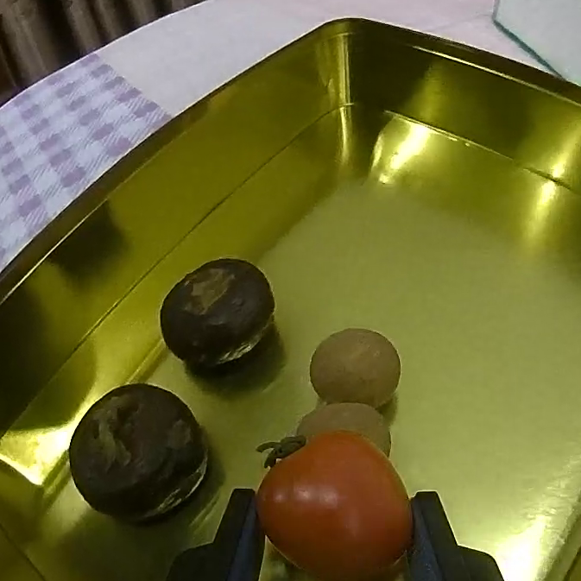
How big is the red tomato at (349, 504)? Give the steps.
True size ≈ 2.9 cm
Edge pixels: (281, 553), (395, 471)
Size in the image = √((395 − 281)² + (553 − 471)²) = 140 px
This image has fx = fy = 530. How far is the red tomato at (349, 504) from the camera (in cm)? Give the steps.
Distance = focal length × true size ÷ size in the image = 530 × 2.9 ÷ 140 = 11.0 cm
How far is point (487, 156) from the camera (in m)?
0.21
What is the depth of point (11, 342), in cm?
14.8
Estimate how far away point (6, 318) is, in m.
0.14
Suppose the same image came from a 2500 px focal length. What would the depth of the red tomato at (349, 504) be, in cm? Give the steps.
Distance = focal length × true size ÷ size in the image = 2500 × 2.9 ÷ 140 = 51.8 cm
